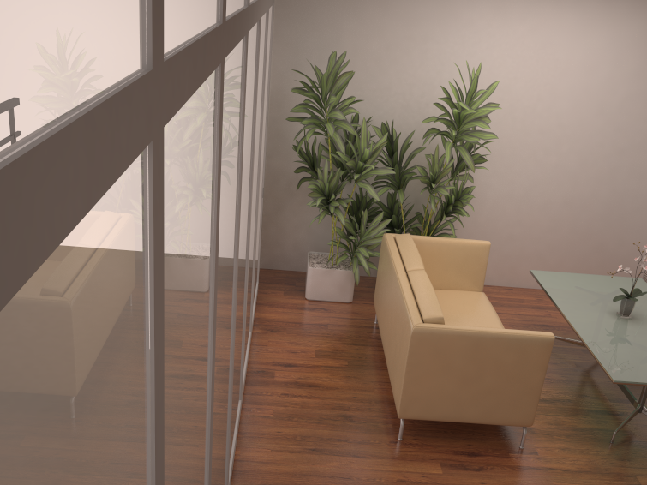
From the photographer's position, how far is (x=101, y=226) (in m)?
0.87

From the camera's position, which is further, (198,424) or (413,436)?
(413,436)

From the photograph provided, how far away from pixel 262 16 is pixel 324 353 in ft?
8.26

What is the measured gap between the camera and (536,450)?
4733 millimetres

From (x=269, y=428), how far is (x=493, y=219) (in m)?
3.49

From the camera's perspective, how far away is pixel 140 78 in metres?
1.01

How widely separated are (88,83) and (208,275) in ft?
4.62

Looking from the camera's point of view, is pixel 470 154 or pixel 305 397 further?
pixel 470 154

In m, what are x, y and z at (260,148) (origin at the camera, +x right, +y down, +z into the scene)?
(-0.43, -0.63, 5.27)

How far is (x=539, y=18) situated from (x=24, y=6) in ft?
21.8

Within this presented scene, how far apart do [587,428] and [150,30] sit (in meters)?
4.71

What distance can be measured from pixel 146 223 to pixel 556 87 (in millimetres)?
6293

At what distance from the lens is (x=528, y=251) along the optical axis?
7.35 meters

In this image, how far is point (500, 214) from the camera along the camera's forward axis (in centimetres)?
722

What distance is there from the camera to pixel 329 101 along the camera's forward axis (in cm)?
609

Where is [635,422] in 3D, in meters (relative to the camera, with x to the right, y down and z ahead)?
(2.16, 1.24, 5.19)

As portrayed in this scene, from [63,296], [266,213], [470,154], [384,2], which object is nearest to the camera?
[63,296]

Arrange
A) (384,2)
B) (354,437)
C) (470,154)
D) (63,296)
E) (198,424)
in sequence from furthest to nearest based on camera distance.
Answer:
(384,2), (470,154), (354,437), (198,424), (63,296)

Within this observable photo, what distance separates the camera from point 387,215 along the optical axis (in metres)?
6.77

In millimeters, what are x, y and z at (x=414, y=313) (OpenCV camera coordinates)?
(556, 433, 4627)

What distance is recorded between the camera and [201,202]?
188 centimetres

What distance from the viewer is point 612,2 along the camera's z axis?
21.8 feet
